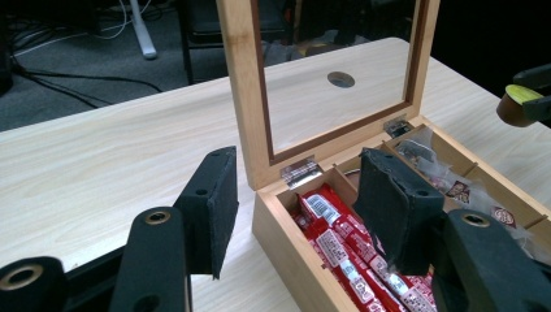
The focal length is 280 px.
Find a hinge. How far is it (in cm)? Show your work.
Pixel: (300, 172)
Edge pixels: (296, 163), (306, 183)
Size in the image = sqrt((306 - 296)^2 + (183 - 163)^2) = 22 px
Actual size: about 2.0 cm
Depth = focal length * actual size / size in the image = 280 * 2.0 / 22 = 25.5 cm
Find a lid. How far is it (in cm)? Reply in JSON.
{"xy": [335, 92], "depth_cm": 25.9}
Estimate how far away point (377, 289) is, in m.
0.197
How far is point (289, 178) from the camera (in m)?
0.251
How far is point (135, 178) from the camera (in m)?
0.319
